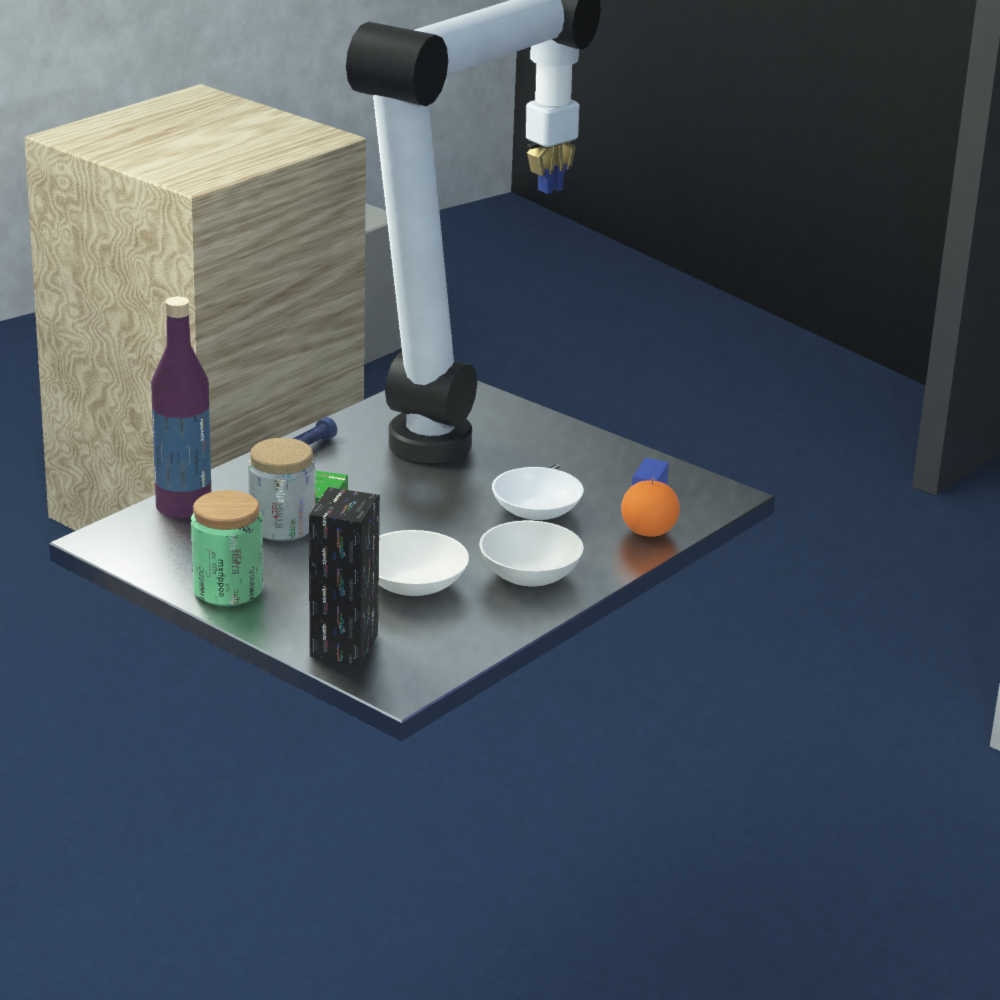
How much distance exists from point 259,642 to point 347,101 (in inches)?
138.94

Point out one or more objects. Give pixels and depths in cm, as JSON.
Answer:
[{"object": "bowl", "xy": [419, 562], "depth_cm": 306.5}, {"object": "jar", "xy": [283, 486], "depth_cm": 307.2}]

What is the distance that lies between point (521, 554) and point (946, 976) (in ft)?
3.675

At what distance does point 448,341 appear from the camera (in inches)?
128.63

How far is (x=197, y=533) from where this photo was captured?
292.5 cm

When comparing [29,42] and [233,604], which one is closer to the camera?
[233,604]

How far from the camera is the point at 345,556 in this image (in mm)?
2785

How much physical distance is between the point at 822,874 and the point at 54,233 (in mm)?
1917

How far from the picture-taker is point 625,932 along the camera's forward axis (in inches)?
147.58

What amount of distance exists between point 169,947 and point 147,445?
1.228 m

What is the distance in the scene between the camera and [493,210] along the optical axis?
21.527 ft

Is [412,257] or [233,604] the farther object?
[412,257]

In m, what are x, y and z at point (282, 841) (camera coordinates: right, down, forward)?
(-0.365, 0.573, 3.930)

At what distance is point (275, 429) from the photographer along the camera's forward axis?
4.640 meters

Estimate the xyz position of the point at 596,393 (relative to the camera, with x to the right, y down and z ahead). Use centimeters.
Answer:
(22.8, -25.1, 552.6)

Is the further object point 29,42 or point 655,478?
point 29,42

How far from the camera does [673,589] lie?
15.495 ft

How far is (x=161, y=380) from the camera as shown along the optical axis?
3.083m
